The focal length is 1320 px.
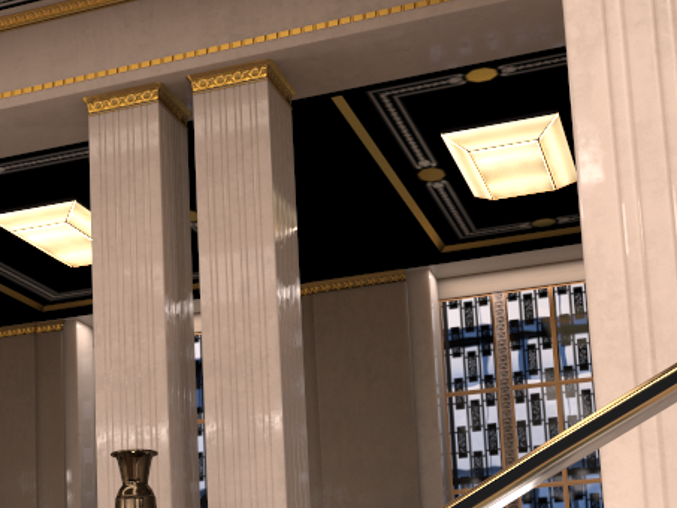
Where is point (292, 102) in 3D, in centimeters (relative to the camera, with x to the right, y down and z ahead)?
(-45, -140, 1275)

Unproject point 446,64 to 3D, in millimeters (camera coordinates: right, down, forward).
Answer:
(925, -1637, 12279)

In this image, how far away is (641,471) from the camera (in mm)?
3809

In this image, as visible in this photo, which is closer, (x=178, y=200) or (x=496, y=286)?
(x=178, y=200)

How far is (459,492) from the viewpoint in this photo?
17.7 m

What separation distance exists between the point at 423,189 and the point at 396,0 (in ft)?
14.4

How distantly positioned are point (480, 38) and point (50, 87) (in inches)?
152

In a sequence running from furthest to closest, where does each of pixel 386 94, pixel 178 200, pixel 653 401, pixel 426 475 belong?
pixel 426 475
pixel 386 94
pixel 178 200
pixel 653 401

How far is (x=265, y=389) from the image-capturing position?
435 inches

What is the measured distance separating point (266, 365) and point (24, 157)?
4004 mm

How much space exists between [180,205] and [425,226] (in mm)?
5230

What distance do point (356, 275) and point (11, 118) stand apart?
22.3ft

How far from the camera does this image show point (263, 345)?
11.2 meters

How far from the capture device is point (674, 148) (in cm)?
404

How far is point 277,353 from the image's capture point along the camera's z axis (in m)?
11.1

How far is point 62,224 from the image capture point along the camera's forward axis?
50.4 feet

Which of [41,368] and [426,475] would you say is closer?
[426,475]

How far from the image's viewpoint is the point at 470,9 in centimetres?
1134

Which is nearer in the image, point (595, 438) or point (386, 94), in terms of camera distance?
point (595, 438)

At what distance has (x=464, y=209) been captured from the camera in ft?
54.1

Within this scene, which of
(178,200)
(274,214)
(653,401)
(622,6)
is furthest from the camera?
(178,200)

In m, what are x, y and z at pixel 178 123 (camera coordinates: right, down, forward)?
(-1.50, -1.21, 12.54)

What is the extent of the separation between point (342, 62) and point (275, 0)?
79cm
